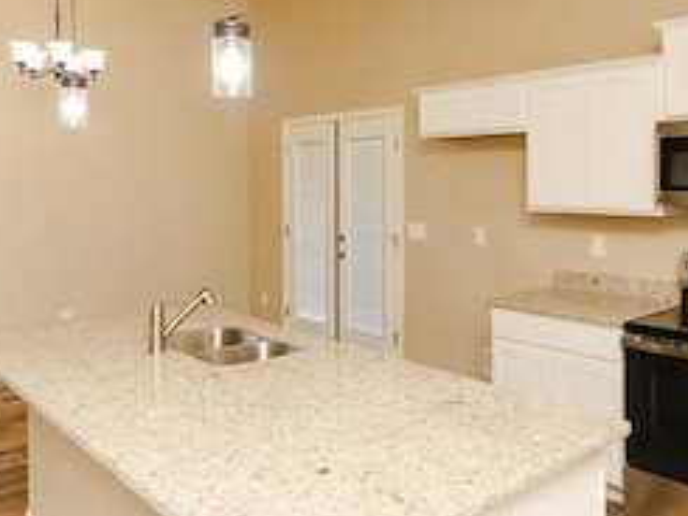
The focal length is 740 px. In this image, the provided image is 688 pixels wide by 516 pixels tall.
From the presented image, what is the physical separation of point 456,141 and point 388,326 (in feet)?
4.95

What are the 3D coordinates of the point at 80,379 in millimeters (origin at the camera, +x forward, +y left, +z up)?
(2544, 815, -374)

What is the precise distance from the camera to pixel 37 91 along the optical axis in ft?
19.2

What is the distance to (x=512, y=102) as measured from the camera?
13.0 ft

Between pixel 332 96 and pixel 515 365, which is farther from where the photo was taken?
pixel 332 96

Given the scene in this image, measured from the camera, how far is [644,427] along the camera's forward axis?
10.2 ft

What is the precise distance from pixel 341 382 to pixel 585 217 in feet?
7.25

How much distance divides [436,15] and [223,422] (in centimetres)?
356

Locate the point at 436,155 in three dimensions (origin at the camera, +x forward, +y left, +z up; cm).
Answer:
(496, -66, 72)

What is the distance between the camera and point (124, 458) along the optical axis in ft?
6.07

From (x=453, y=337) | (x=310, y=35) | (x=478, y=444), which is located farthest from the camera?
(x=310, y=35)

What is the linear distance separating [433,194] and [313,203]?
4.84 ft

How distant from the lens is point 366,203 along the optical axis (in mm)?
5636

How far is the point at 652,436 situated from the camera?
3.07 m

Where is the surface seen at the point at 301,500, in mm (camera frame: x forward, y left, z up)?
(1566, 70, -483)

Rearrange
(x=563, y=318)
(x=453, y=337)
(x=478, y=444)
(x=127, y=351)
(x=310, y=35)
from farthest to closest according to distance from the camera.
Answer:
1. (x=310, y=35)
2. (x=453, y=337)
3. (x=563, y=318)
4. (x=127, y=351)
5. (x=478, y=444)

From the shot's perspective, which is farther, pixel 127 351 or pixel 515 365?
pixel 515 365

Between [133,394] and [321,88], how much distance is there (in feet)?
13.2

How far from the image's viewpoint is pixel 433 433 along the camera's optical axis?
189 centimetres

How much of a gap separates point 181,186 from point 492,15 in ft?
11.0

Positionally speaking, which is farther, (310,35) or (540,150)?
(310,35)

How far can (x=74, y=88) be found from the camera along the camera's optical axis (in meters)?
3.41

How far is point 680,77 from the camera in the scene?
3075mm
